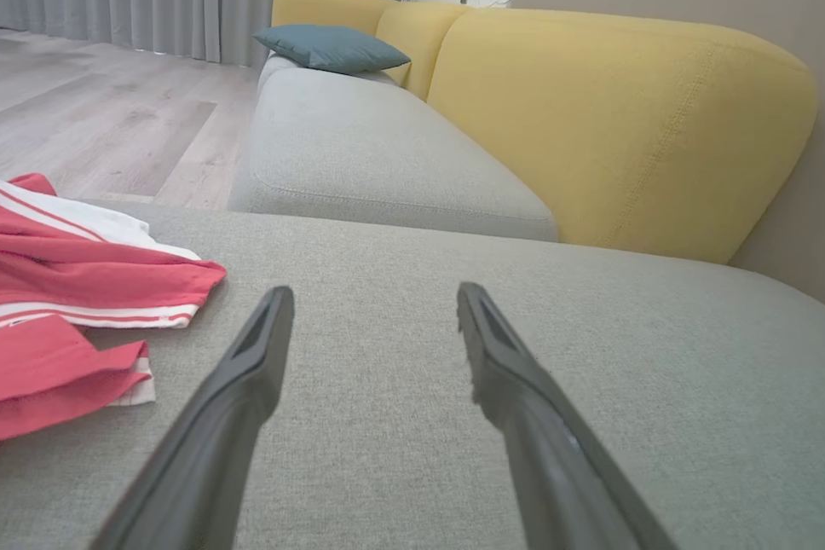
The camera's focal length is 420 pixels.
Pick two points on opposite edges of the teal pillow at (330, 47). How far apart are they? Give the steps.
Physical size ≈ 65.4 cm
Opposite edges: (254, 37), (409, 59)
Size in pixels = √((409 − 254)² + (59 − 37)²) = 157 px
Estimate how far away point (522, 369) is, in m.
0.078
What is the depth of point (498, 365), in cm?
8.0
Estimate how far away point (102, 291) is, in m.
0.245
